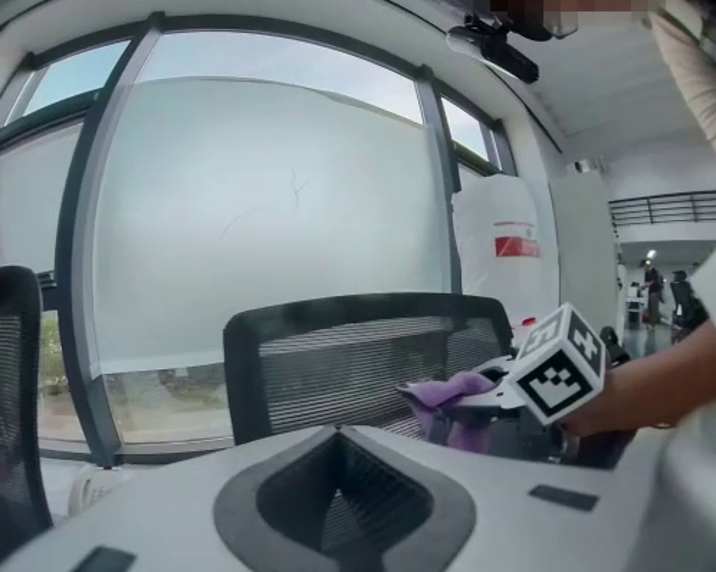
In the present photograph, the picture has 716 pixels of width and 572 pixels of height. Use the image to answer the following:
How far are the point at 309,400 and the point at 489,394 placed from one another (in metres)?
0.213

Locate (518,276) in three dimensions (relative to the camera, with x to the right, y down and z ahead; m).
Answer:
(0.469, -0.038, 0.575)

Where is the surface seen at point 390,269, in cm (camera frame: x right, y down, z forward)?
(15.4, -8.0, 104.0)

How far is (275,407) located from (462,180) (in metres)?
1.607

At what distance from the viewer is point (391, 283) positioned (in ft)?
3.414

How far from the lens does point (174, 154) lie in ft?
2.053

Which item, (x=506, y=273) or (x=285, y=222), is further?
(x=285, y=222)

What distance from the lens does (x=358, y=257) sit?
0.964 metres

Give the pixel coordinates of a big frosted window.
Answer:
[273,222]

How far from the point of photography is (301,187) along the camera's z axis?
2.817ft

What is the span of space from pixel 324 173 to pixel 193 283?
2.306 feet

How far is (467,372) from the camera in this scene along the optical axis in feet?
0.864

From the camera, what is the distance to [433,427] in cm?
26.6

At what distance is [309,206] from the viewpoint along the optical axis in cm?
87.2

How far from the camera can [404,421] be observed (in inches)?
10.77

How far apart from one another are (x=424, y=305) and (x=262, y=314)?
25.1cm

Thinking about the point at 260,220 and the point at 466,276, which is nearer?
the point at 466,276

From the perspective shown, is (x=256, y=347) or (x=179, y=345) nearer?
(x=256, y=347)
